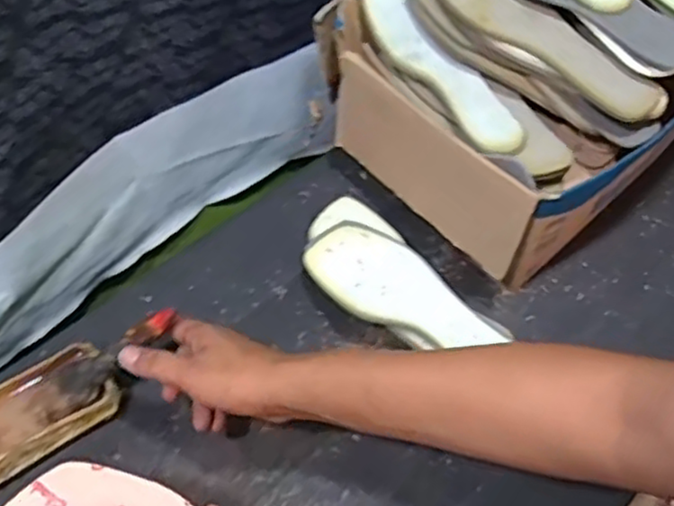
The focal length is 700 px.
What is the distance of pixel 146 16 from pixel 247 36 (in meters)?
0.144

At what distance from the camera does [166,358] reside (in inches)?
22.06

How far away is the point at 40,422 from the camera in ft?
2.108

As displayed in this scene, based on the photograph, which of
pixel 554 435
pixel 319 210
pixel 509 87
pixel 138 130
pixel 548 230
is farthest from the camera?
pixel 138 130

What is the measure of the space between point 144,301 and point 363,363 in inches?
11.75

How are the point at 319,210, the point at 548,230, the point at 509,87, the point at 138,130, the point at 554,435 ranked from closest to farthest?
the point at 554,435 < the point at 548,230 < the point at 509,87 < the point at 319,210 < the point at 138,130

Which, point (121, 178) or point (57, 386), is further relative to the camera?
point (121, 178)

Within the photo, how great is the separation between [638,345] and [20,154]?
0.670m

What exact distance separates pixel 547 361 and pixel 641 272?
0.322 meters

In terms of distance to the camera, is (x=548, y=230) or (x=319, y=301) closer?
(x=548, y=230)

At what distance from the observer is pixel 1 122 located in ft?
2.389

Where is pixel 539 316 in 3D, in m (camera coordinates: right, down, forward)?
(0.205, 0.064, 0.693)

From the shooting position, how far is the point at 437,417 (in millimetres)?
479

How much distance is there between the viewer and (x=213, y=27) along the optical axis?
2.720ft

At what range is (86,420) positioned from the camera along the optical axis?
63.3cm

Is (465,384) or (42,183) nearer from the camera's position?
(465,384)

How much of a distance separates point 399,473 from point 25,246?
0.507 m

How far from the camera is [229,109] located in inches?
37.93

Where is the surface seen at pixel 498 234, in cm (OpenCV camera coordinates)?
(14.4, -1.6, 60.8)

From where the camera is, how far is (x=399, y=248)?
69.8cm

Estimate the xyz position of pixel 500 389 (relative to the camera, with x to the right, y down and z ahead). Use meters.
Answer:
(0.108, 0.089, 0.454)

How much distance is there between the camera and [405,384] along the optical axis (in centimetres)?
48.6

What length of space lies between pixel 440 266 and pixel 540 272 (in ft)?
0.363
